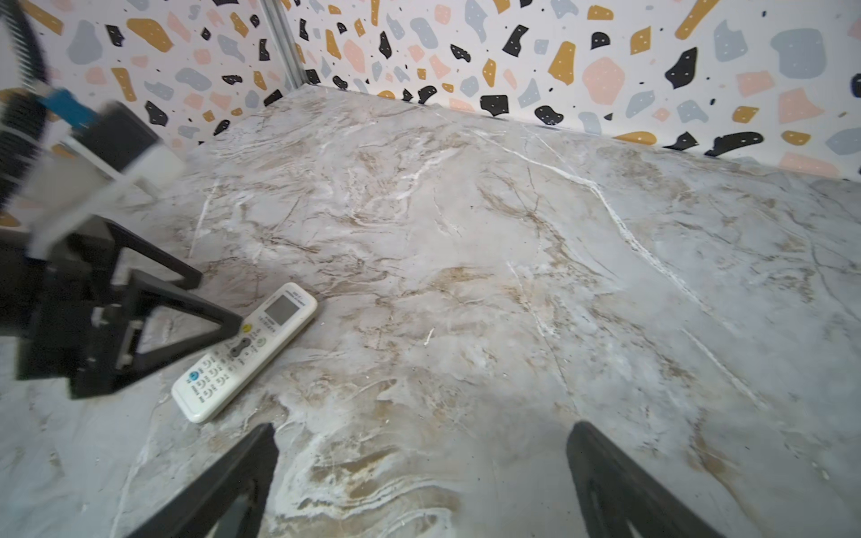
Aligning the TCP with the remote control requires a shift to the left.
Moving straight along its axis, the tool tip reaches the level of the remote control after fifteen centimetres.
